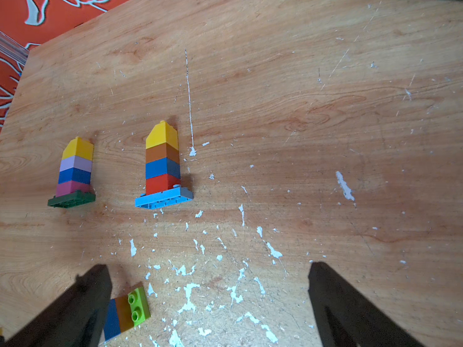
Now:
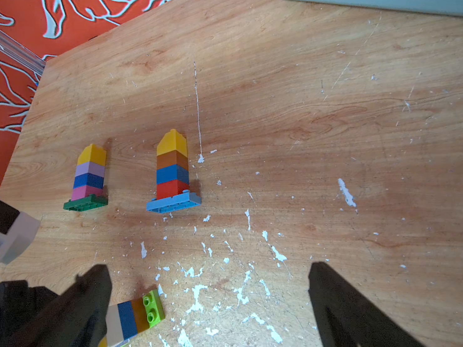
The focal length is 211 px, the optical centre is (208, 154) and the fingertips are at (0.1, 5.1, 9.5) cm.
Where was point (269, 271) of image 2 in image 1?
[264, 269]
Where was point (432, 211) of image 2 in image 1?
[433, 204]
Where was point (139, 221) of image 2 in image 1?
[128, 217]
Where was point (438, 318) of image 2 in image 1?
[439, 315]
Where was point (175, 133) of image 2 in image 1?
[165, 125]
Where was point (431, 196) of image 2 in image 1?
[433, 188]
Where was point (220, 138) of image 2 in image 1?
[212, 129]
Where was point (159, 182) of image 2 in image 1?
[149, 177]
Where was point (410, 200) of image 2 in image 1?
[411, 193]
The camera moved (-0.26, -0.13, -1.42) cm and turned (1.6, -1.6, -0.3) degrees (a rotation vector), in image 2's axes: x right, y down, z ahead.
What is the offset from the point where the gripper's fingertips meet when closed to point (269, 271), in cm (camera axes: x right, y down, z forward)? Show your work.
Match in image 1: (264, 269)
Lens distortion: small
With the camera's turn undone = (264, 269) rotated by (-1.6, 1.6, 0.3) degrees = (271, 278)
Shift in y = 278 - 271 = 7 px, too small to triangulate
Depth by eye ≈ 21.9 cm
Right of the camera ≈ 6.4 cm
Down from the camera ≈ 11.4 cm
From the fingertips = (right, down, depth) - fingertips = (6.4, 11.4, 21.9) - (0.1, 5.1, 9.5) = (6.3, 6.3, 12.4) cm
If I closed now, would that point be between the fingertips? no
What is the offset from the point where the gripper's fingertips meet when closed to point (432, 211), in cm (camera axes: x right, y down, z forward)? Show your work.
Match in image 1: (433, 204)
Lens distortion: small
With the camera's turn undone = (433, 204) rotated by (-1.6, 1.6, 0.3) degrees = (447, 213)
Shift in x = 447 - 432 = 15 px
Pixels from centre = 447 - 208 = 239 px
Depth = (focal length * move right - pixels from centre * move ahead) / shift = (211 * (-0.26) - 239 * (-1.42)) / 15 = (-54.86 - (-339.38)) / 15 = 284.52 / 15 = 19.0 cm
Right of the camera ≈ 20.2 cm
Down from the camera ≈ 4.8 cm
From the fingertips = (right, down, depth) - fingertips = (20.2, 4.8, 19.0) - (0.1, 5.1, 9.5) = (20.1, -0.3, 9.5) cm
If I closed now, would that point be between the fingertips? no
